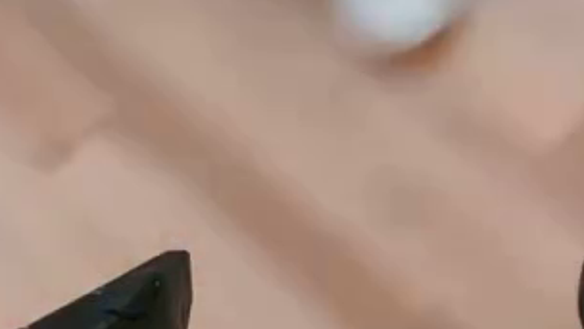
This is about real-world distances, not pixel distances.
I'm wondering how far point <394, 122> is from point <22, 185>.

about 8.2 in

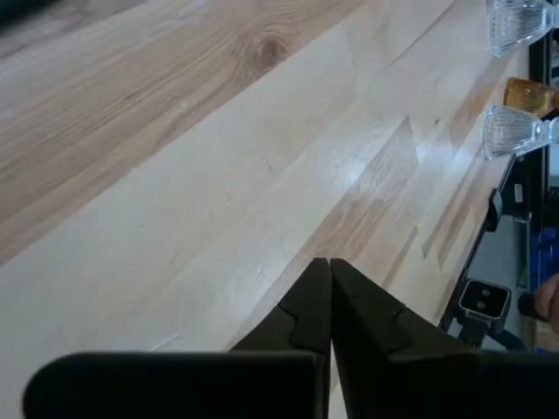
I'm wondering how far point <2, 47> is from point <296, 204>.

about 5.3 in

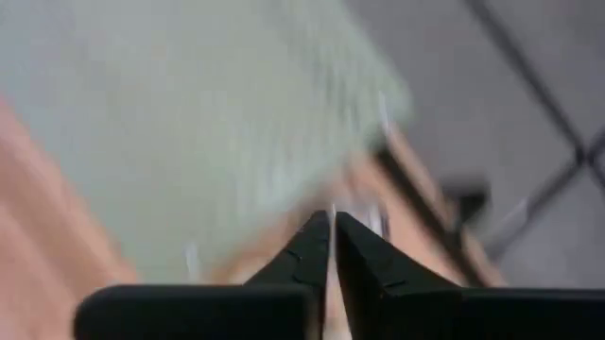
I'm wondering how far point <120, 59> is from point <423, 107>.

about 45.6 in

